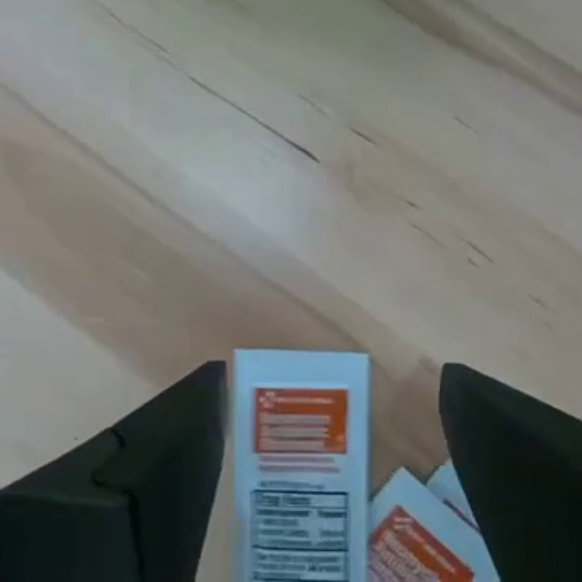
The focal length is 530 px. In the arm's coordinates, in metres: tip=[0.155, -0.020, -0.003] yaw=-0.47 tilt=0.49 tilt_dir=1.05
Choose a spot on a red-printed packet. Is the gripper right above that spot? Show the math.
Red-printed packet: pixel (301, 388)
Where the gripper would land: (327, 376)
Gap right in the picture ≈ -0.006 m
Gap up in the picture ≈ -0.003 m
Picture right, in the arm's axes = (cos(yaw), sin(yaw)) = (cos(-0.47), sin(-0.47)) = (0.892, -0.453)
Picture up, in the arm's axes = (-sin(yaw), cos(yaw)) = (0.453, 0.892)
Move = gap right × picture right + gap up × picture up = -0.006 × (0.892, -0.453) + (-0.003) × (0.453, 0.892) = (-0.007, 0.000) m
Goal = tip + move = (0.155, -0.020) + (-0.007, 0.000) = (0.148, -0.020) m
Length of the move = √((-0.007)² + 0.000²) = 0.007 m
Lined up (within 0.02 m)? 0.007 < 0.02, so yes
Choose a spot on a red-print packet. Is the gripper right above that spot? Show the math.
Red-print packet: pixel (425, 544)
Where the gripper would land: (327, 376)
Gap right in the picture ≈ 0.024 m
Gap up in the picture ≈ -0.040 m
Picture right, in the arm's axes = (cos(yaw), sin(yaw)) = (cos(-0.47), sin(-0.47)) = (0.892, -0.453)
Picture up, in the arm's axes = (-sin(yaw), cos(yaw)) = (0.453, 0.892)
Move = gap right × picture right + gap up × picture up = 0.024 × (0.892, -0.453) + (-0.040) × (0.453, 0.892) = (0.003, -0.047) m
Goal = tip + move = (0.155, -0.020) + (0.003, -0.047) = (0.158, -0.067) m
Length of the move = √(0.003² + (-0.047)²) = 0.047 m
Lined up (within 0.02 m)? 0.047 ≥ 0.02, so no
